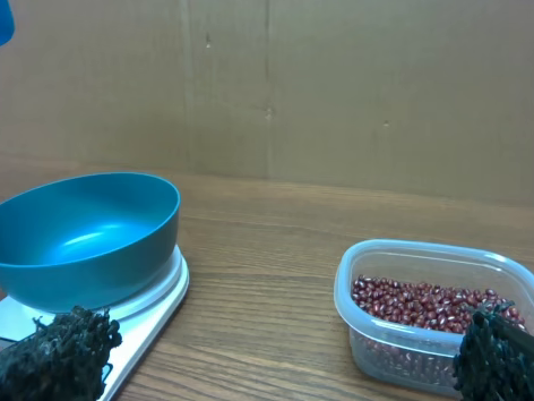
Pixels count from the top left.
Query: Should the camera swing right or left to carry the white scale at (3, 325) away from the centre of the view? Format: JSON
Result: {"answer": "right"}
Query: If this photo were printed on thin paper and viewed from the front, which side would the white scale at (3, 325) be on, left or right? Format: JSON
Result: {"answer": "left"}
